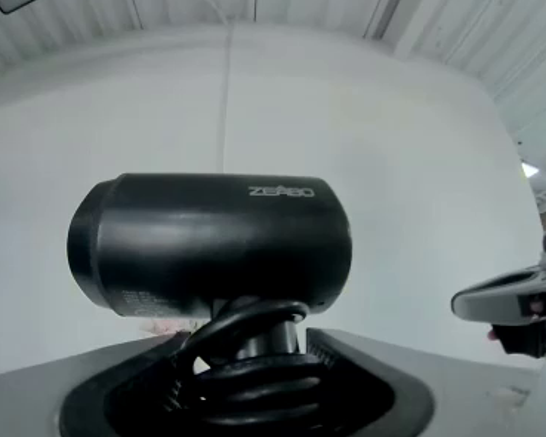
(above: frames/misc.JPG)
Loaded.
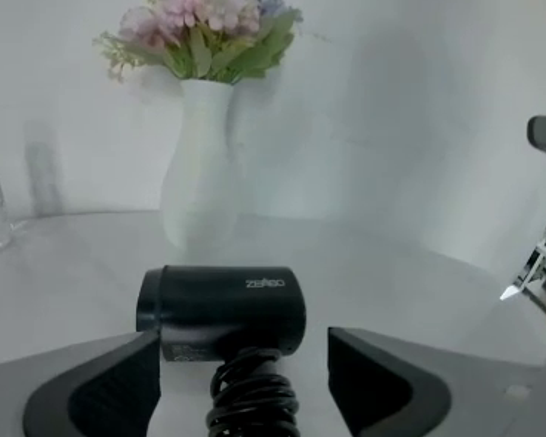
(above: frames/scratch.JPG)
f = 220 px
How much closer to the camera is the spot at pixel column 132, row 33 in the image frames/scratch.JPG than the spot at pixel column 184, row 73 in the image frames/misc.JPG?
78.1 cm
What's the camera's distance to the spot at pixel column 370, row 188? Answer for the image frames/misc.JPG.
Approximately 80.8 cm
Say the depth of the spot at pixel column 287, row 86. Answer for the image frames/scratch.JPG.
Approximately 31.8 cm
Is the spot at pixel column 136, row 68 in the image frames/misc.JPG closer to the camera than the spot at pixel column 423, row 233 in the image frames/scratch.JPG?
No
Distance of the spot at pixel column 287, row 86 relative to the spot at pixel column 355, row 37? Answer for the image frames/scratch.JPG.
Approximately 14.8 cm
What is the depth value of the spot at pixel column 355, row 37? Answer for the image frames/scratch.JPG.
Approximately 30.0 cm
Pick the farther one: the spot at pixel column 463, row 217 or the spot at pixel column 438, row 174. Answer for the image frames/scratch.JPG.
The spot at pixel column 463, row 217
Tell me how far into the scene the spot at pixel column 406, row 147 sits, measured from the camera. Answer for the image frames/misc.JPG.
Approximately 90.7 cm
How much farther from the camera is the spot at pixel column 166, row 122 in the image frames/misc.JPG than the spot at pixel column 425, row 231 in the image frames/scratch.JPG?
27.9 cm
